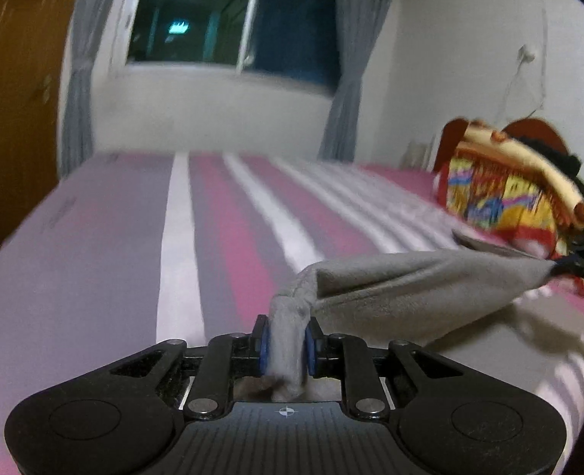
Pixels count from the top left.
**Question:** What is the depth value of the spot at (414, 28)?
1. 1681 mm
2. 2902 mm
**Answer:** 1

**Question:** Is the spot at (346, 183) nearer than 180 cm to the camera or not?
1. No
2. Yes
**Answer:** 2

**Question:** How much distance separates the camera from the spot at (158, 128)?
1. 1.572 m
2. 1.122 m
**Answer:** 1

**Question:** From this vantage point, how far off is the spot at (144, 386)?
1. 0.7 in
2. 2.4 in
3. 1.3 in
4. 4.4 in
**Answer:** 2

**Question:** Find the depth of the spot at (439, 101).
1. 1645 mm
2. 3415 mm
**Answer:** 1

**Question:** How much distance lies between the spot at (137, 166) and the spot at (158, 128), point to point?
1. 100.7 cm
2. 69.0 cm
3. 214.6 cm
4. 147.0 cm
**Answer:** 1

